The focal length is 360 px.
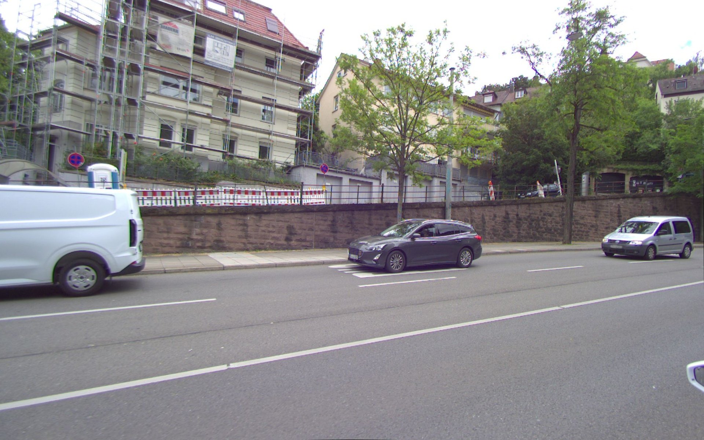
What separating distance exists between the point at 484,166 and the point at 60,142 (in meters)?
36.5

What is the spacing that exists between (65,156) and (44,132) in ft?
13.3

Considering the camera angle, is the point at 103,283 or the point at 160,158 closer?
the point at 103,283

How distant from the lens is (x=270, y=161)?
25386mm

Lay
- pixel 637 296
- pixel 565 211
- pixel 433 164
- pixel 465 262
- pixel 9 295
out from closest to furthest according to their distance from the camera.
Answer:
pixel 9 295, pixel 637 296, pixel 465 262, pixel 565 211, pixel 433 164

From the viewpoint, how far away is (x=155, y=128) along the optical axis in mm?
22699

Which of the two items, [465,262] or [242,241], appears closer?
[465,262]

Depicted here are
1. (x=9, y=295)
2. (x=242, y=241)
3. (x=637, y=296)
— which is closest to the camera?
(x=9, y=295)

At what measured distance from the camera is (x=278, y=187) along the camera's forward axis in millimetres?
24592

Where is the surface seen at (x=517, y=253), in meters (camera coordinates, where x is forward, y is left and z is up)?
(15.08, -6.81, -1.24)

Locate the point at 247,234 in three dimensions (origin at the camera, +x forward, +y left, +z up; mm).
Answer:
(14725, 4386, -484)

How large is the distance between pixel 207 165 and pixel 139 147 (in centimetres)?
441

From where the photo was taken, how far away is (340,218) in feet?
55.7

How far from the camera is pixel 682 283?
30.2 ft

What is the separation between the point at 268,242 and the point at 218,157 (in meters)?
12.9

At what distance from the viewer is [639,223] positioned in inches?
654

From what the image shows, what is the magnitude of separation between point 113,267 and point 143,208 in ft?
3.91

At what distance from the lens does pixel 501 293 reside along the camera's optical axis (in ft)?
24.5

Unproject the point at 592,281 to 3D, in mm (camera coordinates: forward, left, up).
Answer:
(9233, -6077, -1434)

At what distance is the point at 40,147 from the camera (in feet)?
73.4

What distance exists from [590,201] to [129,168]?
99.0ft

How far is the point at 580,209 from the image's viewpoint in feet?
83.3

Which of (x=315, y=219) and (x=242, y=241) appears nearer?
(x=242, y=241)
